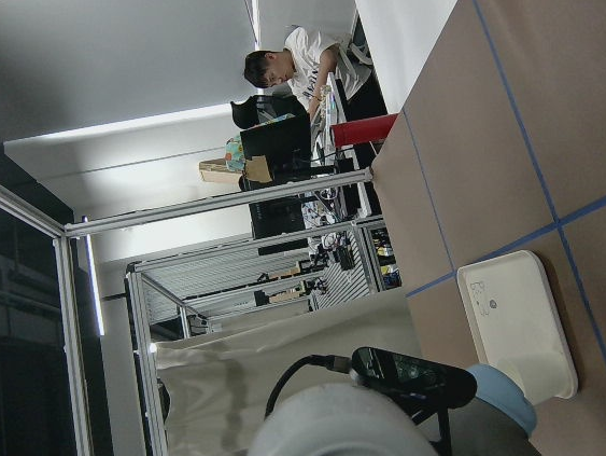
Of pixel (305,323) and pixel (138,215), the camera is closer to pixel (138,215).
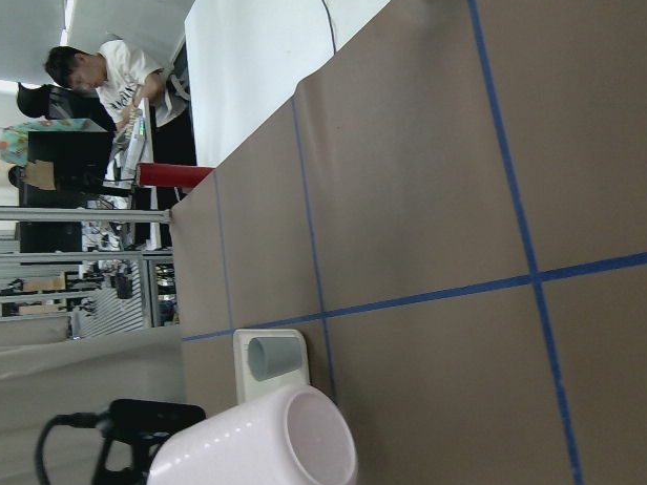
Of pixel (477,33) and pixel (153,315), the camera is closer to pixel (477,33).
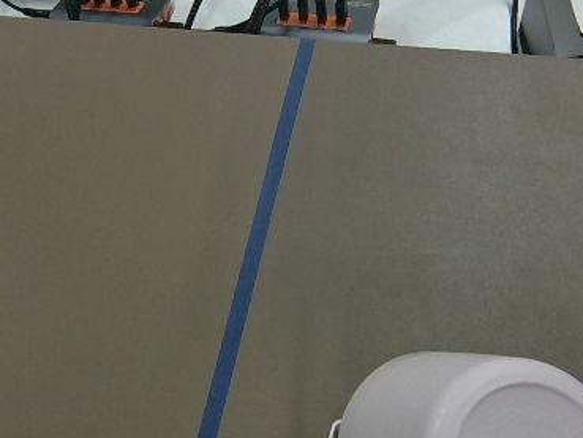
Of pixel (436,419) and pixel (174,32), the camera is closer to pixel (436,419).
